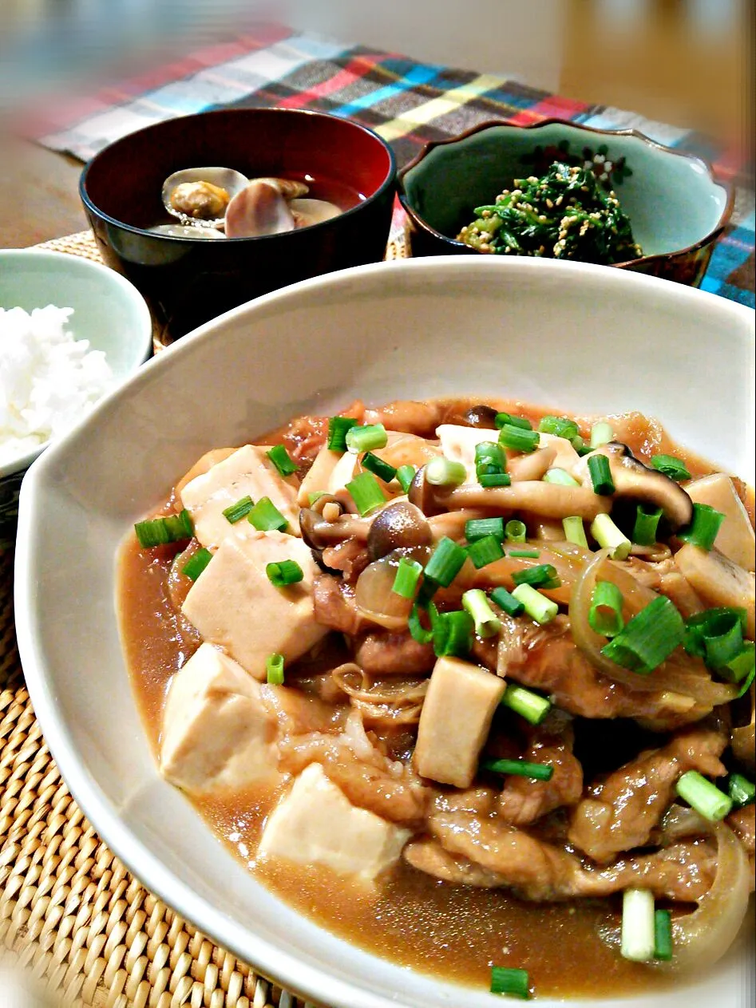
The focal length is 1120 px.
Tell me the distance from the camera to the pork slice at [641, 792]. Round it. 0.24 metres
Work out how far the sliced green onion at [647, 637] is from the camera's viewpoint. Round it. 0.23 metres
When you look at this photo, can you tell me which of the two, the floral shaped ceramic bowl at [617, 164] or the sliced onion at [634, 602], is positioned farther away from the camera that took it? The floral shaped ceramic bowl
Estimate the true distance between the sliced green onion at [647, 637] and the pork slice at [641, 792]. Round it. 0.03 metres
